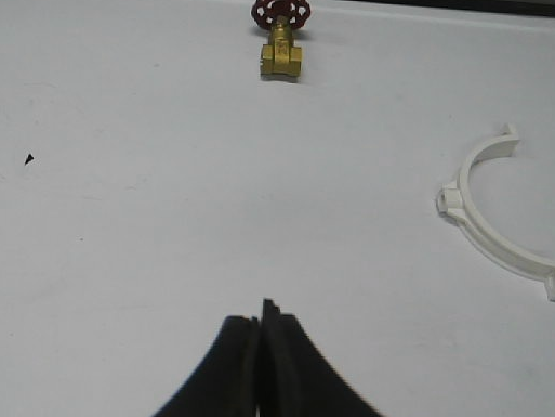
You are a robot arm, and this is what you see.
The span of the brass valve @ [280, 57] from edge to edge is 1.2 inches.
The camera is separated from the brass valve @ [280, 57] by 17.7 inches.
